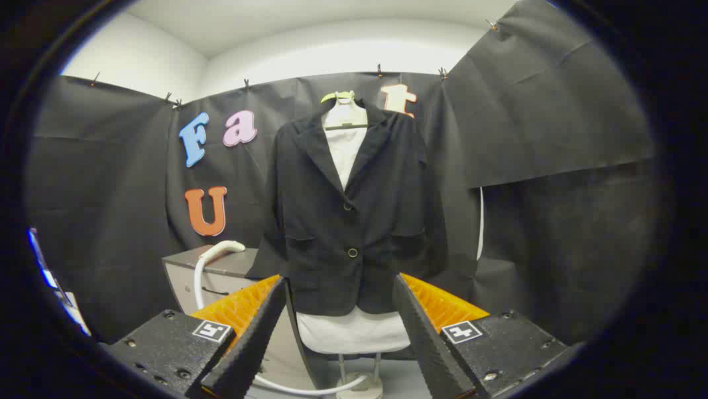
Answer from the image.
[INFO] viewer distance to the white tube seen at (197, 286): 0.482 m
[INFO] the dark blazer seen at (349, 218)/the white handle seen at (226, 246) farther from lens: the white handle
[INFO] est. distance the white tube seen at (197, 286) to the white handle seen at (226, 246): 0.245 m
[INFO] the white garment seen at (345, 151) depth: 0.550 m
